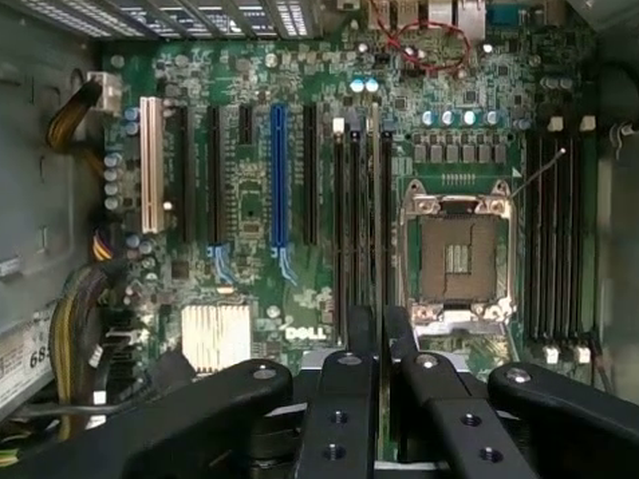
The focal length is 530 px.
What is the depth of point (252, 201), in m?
0.349
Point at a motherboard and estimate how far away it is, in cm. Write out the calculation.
Location: (296, 181)
Endpoints: (105, 194), (587, 194)
Apparent size = 587 - 105 = 482 px
True size ≈ 31.5 cm
Distance from the camera = focal length * true size / apparent size = 530 * 31.5 / 482 = 34.6 cm
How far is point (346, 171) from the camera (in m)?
0.345
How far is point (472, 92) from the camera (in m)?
0.344
